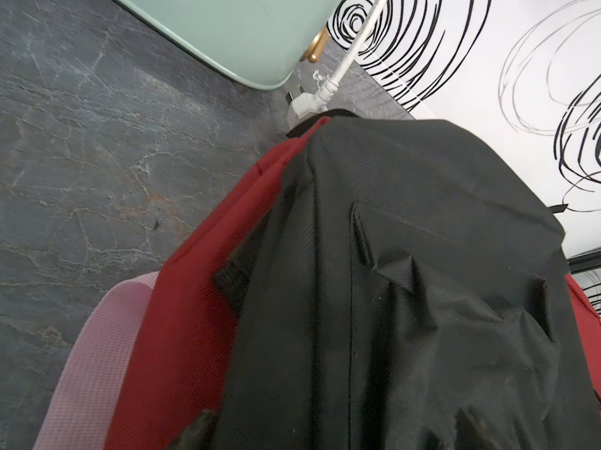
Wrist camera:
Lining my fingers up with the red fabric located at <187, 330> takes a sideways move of 2 inches to the left.
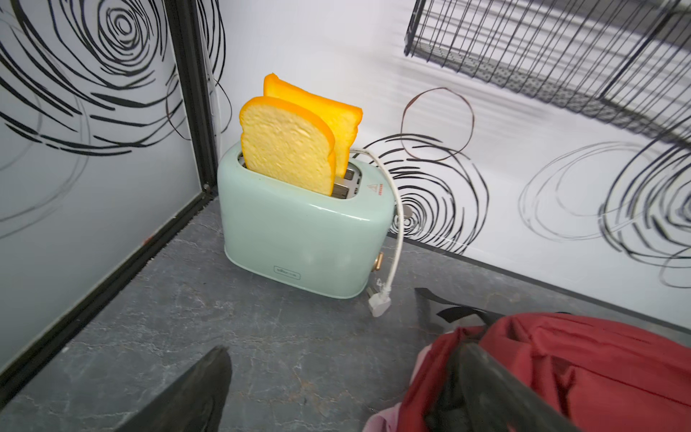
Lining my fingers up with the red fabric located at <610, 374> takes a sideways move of 9 inches to the right.
